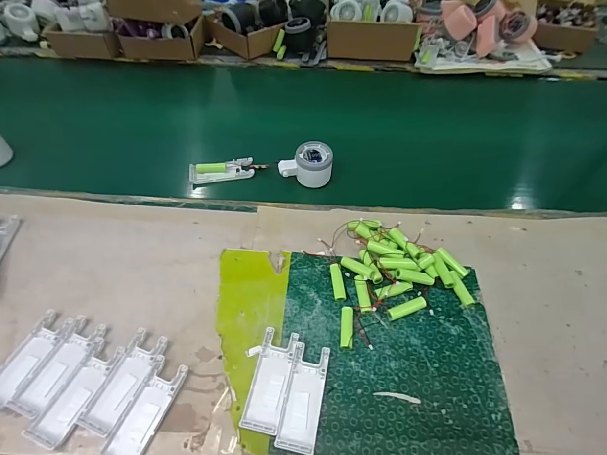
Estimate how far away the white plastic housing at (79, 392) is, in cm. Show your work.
Edge pixels: (120, 346), (37, 443)
Physical span ~ 13.6 cm
Span in the image = sqrt((120 - 37)**2 + (443 - 346)**2) = 128 px
Focal length ~ 350 px
Depth = focal length * physical span / span in the image = 350 * 13.6 / 128 = 37.2 cm
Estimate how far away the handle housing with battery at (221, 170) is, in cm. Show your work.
Edge pixels: (188, 178), (254, 169)
Physical span ~ 11.2 cm
Span in the image = sqrt((254 - 188)**2 + (178 - 169)**2) = 67 px
Depth = focal length * physical span / span in the image = 350 * 11.2 / 67 = 58.5 cm
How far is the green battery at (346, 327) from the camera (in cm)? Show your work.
Edge pixels: (347, 306), (346, 348)
Physical span ~ 5.1 cm
Span in the image = sqrt((347 - 346)**2 + (348 - 306)**2) = 42 px
Depth = focal length * physical span / span in the image = 350 * 5.1 / 42 = 42.5 cm
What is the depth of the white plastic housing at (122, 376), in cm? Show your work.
Edge pixels: (163, 336), (97, 434)
Physical span ~ 12.9 cm
Span in the image = sqrt((163 - 97)**2 + (434 - 336)**2) = 118 px
Depth = focal length * physical span / span in the image = 350 * 12.9 / 118 = 38.3 cm
